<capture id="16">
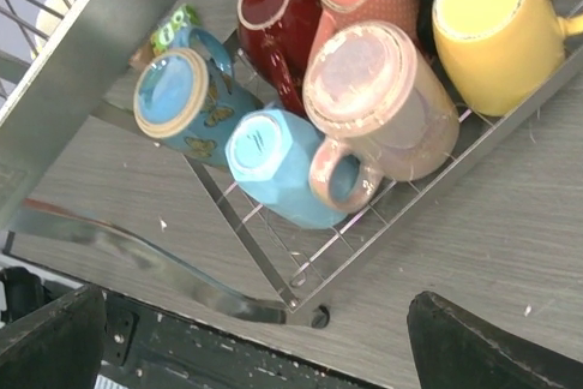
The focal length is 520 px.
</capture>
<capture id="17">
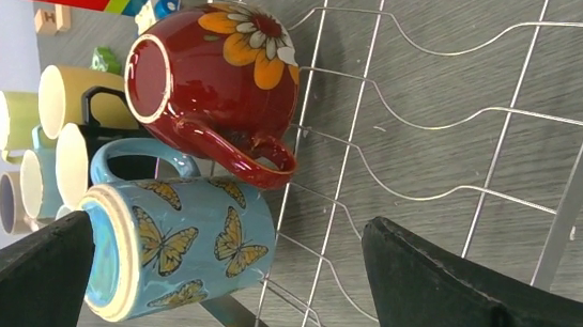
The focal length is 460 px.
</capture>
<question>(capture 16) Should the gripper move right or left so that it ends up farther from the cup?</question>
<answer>Left</answer>
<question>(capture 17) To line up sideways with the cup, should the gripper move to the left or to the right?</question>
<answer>Left</answer>
